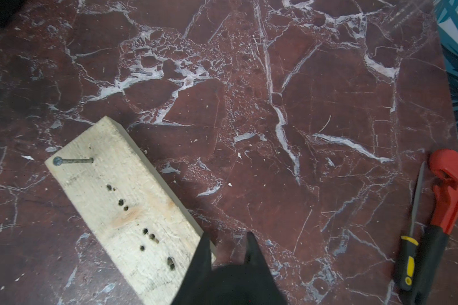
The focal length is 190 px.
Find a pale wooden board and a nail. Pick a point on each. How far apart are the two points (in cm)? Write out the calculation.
Pale wooden board: pixel (122, 169), depth ≈ 21.8 cm
Nail: pixel (58, 160), depth ≈ 21.2 cm
Difference across the image ≈ 6.9 cm
Depth difference = 21.8 - 21.2 = 0.6 cm
Distance = sqrt(difference across the image^2 + depth difference^2) = sqrt(6.9^2 + 0.6^2) = 6.9 cm
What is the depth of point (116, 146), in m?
0.223
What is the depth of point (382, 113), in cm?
31.2
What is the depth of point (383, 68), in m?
0.333
